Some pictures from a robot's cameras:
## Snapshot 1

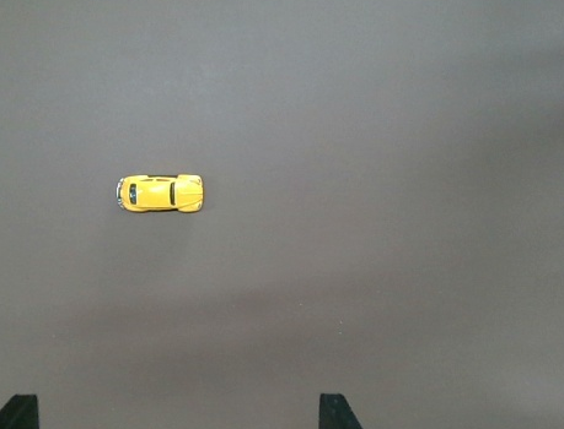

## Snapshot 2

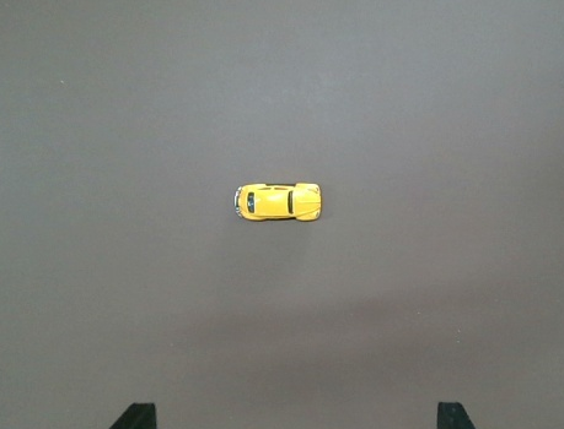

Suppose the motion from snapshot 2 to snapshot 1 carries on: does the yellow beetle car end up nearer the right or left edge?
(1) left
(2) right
1
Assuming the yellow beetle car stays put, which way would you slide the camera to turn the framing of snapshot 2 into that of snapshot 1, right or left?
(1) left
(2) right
2
